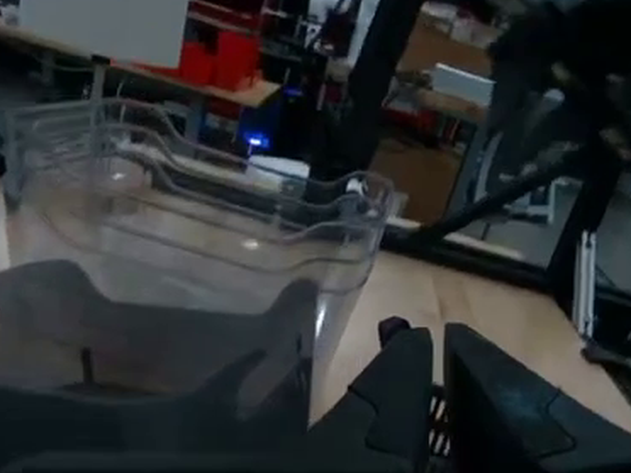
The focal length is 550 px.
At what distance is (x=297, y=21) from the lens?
10.428 ft

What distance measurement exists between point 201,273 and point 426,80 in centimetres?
196.5

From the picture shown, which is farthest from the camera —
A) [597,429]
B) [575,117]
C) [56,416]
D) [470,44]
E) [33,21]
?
[470,44]

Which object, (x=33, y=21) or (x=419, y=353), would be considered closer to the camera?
(x=419, y=353)

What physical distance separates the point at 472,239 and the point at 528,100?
19.29 inches

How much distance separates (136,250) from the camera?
15.14 inches

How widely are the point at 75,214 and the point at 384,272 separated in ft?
1.310

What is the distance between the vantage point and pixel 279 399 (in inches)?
10.22

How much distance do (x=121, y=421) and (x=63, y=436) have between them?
0.96 inches

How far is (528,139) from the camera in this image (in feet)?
1.165

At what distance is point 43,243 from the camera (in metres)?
0.394

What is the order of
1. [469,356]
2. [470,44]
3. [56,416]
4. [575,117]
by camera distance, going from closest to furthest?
[469,356] < [56,416] < [575,117] < [470,44]

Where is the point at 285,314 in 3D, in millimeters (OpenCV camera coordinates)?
(-14, 40, 283)

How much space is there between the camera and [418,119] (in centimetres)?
237.7

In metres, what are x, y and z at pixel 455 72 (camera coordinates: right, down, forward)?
(0.550, -0.642, 2.111)

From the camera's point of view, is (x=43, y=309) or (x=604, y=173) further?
(x=604, y=173)

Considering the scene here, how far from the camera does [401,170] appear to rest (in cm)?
226.4

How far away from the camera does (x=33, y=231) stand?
0.396 metres

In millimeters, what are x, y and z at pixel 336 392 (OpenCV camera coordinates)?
(18, 126, 440)

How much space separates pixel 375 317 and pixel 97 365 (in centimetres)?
28.8

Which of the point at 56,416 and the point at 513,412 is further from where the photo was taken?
the point at 56,416

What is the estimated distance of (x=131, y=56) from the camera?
0.615 metres

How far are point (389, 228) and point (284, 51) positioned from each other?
2238 mm
